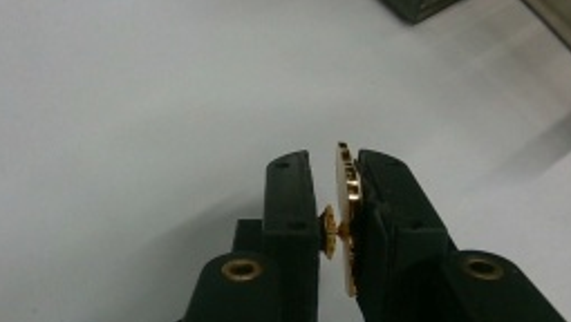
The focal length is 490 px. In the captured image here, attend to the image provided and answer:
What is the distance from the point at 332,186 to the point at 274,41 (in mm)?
60

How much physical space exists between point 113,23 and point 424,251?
137mm

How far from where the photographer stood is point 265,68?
0.534ft

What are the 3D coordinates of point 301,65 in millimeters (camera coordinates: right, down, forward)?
(5, -32, 164)

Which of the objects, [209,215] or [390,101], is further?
[390,101]

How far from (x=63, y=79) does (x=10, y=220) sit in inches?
1.92

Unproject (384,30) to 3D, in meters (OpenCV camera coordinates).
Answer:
(0.035, -0.047, 0.176)

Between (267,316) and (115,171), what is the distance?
0.09 meters

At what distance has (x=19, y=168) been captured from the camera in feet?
0.45

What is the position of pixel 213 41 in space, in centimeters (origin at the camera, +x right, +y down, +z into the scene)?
(-2.4, -4.1, 16.7)

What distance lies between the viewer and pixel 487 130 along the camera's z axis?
15.6 centimetres

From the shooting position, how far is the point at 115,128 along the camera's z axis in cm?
14.6

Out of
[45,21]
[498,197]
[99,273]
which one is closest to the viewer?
[99,273]

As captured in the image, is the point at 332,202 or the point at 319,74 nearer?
the point at 332,202

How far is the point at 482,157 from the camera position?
15.1 centimetres

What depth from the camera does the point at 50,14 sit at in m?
0.17

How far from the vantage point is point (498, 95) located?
164 mm

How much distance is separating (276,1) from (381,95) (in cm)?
5.4

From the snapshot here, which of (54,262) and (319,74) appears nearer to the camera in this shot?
(54,262)

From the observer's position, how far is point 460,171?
148 millimetres

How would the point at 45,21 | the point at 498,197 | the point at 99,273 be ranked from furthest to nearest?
the point at 45,21 → the point at 498,197 → the point at 99,273

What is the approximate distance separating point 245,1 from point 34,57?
0.241 feet

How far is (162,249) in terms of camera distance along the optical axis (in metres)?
0.13
